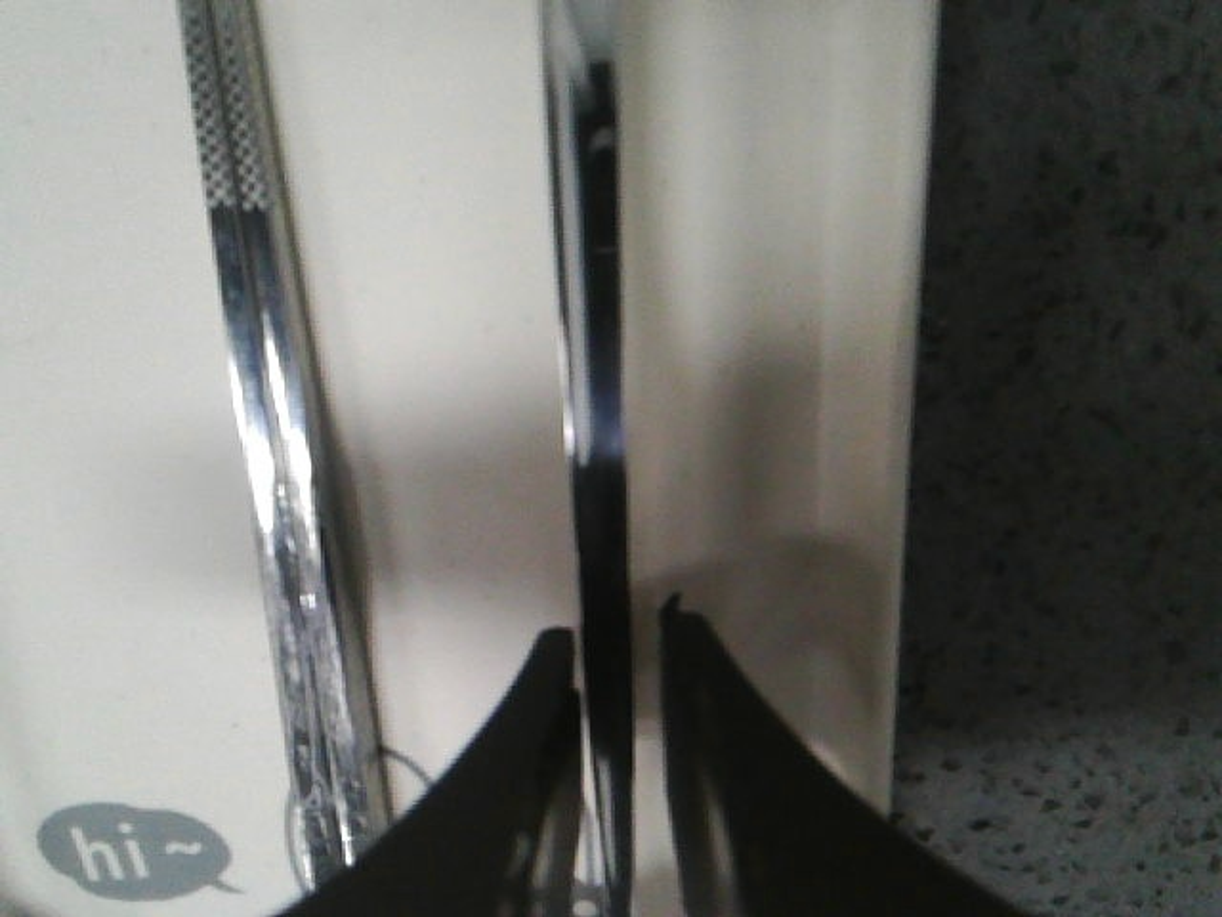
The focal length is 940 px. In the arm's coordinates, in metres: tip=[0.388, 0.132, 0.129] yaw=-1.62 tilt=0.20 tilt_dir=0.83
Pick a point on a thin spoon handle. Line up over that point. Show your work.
Thin spoon handle: at (589, 344)
Going straight down, the gripper lands at: (638, 661)
Gap right in the image ≈ -0.006 m
Gap up in the image ≈ 0.043 m
Image right, in the arm's axes = (cos(yaw), sin(yaw)) = (cos(-1.62), sin(-1.62)) = (-0.049, -0.999)
Image up, in the arm's axes = (-sin(yaw), cos(yaw)) = (0.999, -0.049)
Move = gap right · image right + gap up · image up = -0.006 · (-0.049, -0.999) + 0.043 · (0.999, -0.049) = (0.043, 0.004) m
Goal = tip + move = (0.388, 0.132) + (0.043, 0.004) = (0.431, 0.136) m
Distance to move = √(0.043² + 0.004²) = 0.043 m
Lined up already (within 0.02 m)? 0.043 ≥ 0.02, so no
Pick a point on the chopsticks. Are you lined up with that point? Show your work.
Chopsticks: at (270, 440)
Going straight down, the gripper lands at: (638, 661)
Gap right in the image ≈ -0.051 m
Gap up in the image ≈ 0.030 m
Image right, in the arm's axes = (cos(yaw), sin(yaw)) = (cos(-1.62), sin(-1.62)) = (-0.049, -0.999)
Image up, in the arm's axes = (-sin(yaw), cos(yaw)) = (0.999, -0.049)
Move = gap right · image right + gap up · image up = -0.051 · (-0.049, -0.999) + 0.030 · (0.999, -0.049) = (0.032, 0.049) m
Goal = tip + move = (0.388, 0.132) + (0.032, 0.049) = (0.420, 0.181) m
Distance to move = √(0.032² + 0.049²) = 0.059 m
Lined up (within 0.02 m)? 0.059 ≥ 0.02, so no
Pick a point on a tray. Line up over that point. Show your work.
Tray: at (764, 287)
Going straight down, the gripper lands at: (638, 661)
Gap right in the image ≈ 0.016 m
Gap up in the image ≈ 0.049 m
Image right, in the arm's axes = (cos(yaw), sin(yaw)) = (cos(-1.62), sin(-1.62)) = (-0.049, -0.999)
Image up, in the arm's axes = (-sin(yaw), cos(yaw)) = (0.999, -0.049)
Move = gap right · image right + gap up · image up = 0.016 · (-0.049, -0.999) + 0.049 · (0.999, -0.049) = (0.048, -0.018) m
Goal = tip + move = (0.388, 0.132) + (0.048, -0.018) = (0.436, 0.114) m
Distance to move = √(0.048² + (-0.018)²) = 0.051 m
Lined up already (within 0.02 m)? 0.051 ≥ 0.02, so no
